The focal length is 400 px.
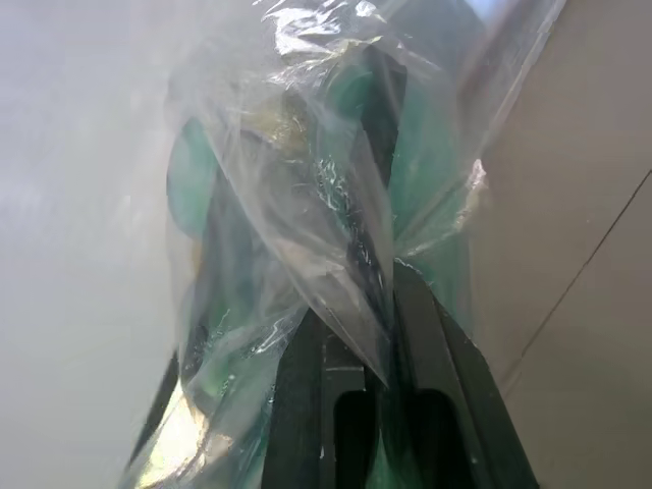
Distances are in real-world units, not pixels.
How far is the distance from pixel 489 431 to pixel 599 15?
0.750 feet

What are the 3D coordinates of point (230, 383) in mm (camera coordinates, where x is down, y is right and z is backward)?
(36, -25, -106)

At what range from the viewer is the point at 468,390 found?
0.063 m

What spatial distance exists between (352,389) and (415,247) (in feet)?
0.180

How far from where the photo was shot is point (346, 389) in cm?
6.3

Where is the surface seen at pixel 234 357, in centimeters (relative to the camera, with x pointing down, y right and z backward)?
(3.1, -2.6, -11.2)

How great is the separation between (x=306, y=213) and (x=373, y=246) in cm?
1.5

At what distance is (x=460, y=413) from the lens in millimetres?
60

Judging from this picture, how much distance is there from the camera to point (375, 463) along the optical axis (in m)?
0.070

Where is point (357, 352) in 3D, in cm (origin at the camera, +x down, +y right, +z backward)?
(1.8, 0.5, -6.7)

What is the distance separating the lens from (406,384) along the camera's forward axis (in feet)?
0.213

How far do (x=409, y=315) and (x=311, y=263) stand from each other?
0.065 ft

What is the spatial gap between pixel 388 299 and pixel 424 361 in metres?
0.014

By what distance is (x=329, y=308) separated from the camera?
7.1cm

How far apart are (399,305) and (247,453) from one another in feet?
0.176

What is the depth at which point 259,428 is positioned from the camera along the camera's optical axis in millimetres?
96

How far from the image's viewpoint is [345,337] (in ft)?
0.229

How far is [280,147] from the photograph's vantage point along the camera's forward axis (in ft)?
0.315
